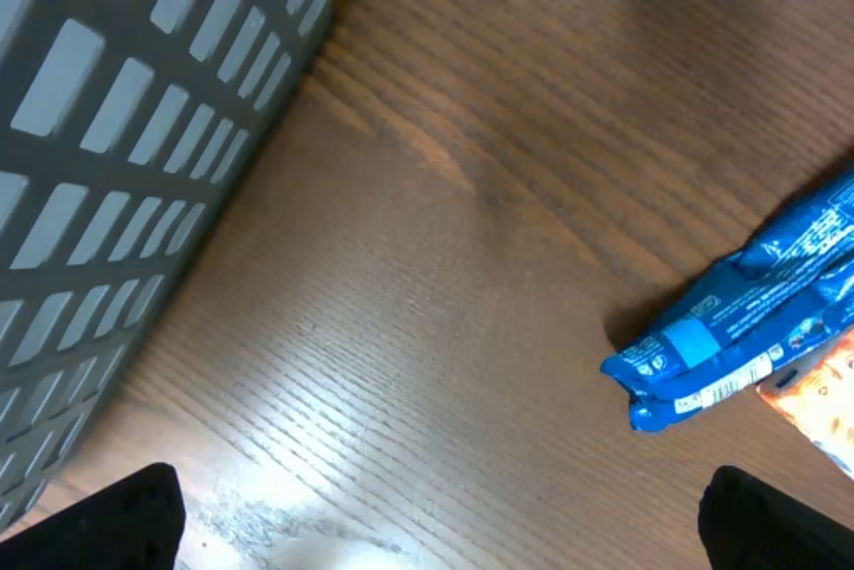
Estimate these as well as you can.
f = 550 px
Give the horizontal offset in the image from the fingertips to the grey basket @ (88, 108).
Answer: 0.085 meters left.
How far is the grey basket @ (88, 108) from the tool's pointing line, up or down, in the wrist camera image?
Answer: 0.057 meters up.
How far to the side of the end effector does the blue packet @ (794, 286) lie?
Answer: 0.169 meters right.
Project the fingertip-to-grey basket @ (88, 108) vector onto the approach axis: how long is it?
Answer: 0.069 meters.
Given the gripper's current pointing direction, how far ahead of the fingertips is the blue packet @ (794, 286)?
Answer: 0.163 meters.
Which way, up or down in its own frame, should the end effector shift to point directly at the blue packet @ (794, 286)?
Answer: Down.
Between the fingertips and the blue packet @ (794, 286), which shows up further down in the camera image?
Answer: The fingertips.
